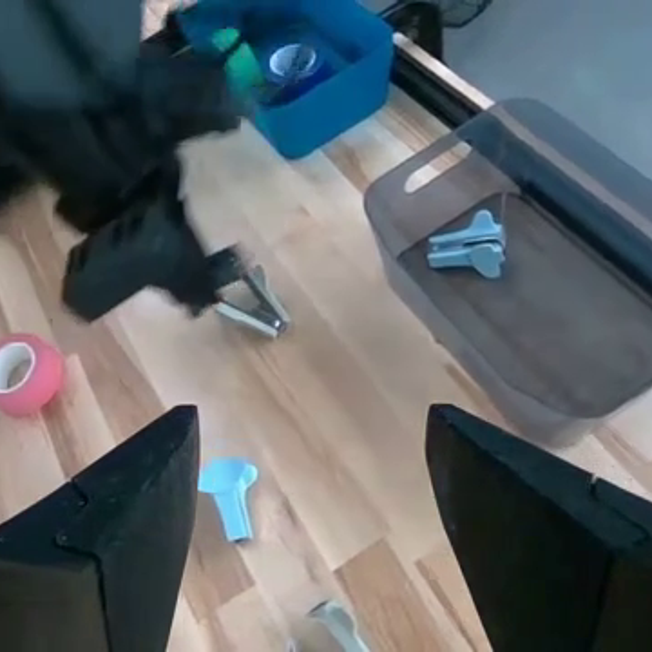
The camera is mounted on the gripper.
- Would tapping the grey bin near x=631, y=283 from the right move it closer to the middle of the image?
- yes
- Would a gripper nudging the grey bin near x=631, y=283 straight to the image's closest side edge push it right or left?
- right
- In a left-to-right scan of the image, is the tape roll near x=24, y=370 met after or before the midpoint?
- before
